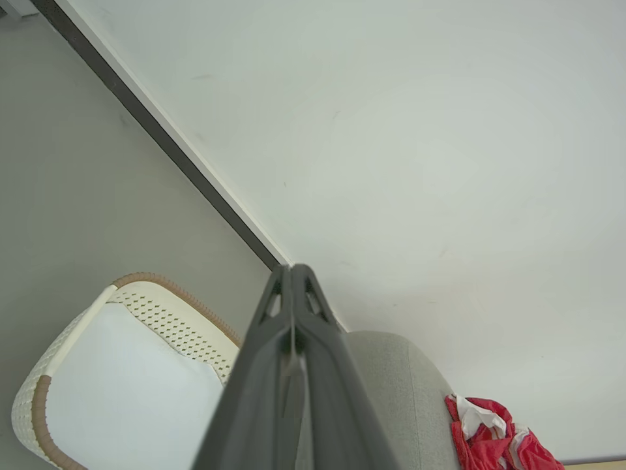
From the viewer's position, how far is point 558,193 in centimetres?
69.5

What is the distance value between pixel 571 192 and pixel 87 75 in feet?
3.341

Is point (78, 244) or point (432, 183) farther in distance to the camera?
point (432, 183)

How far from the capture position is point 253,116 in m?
0.660

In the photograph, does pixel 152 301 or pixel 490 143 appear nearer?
pixel 152 301

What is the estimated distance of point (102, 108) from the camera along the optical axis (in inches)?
24.21

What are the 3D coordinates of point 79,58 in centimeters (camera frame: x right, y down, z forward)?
(-47.1, -36.0, 60.5)

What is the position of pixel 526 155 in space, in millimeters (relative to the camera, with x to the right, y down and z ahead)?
(416, -156, 657)

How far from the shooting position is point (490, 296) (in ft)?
2.892

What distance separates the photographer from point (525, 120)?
2.036 ft

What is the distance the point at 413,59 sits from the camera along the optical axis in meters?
0.578

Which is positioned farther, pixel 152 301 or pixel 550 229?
pixel 550 229

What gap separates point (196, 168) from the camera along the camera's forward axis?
736mm

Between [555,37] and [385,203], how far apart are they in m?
0.398

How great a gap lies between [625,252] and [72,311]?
3.671 feet

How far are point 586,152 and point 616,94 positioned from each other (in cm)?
10.7

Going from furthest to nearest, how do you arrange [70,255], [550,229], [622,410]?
[622,410]
[550,229]
[70,255]

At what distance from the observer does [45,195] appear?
0.457 metres

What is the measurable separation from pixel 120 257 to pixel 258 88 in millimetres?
412

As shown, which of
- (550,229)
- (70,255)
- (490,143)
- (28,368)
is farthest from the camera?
(550,229)

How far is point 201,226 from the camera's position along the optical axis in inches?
29.24

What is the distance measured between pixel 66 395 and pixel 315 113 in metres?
0.611

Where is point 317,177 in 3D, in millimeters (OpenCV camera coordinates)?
(10, -128, 729)
